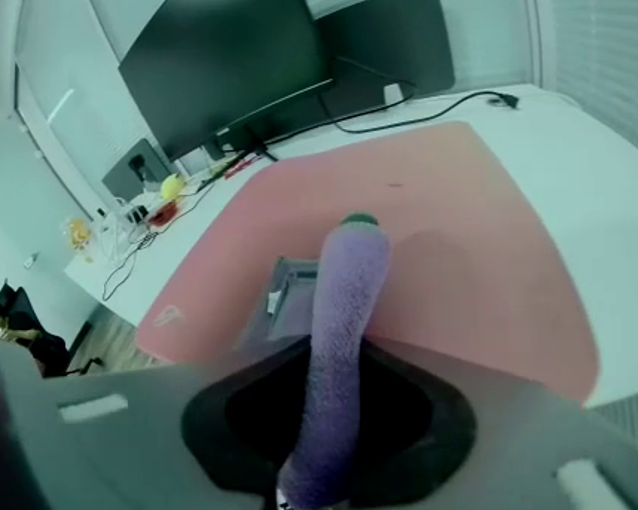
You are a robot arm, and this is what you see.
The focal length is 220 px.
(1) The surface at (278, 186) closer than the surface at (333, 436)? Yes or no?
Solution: no
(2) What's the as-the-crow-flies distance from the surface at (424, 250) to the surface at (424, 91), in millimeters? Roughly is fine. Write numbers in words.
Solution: four hundred eighty-six millimetres
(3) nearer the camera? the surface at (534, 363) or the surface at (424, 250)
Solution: the surface at (534, 363)
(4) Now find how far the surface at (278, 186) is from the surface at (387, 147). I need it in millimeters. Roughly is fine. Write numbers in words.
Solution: two hundred two millimetres
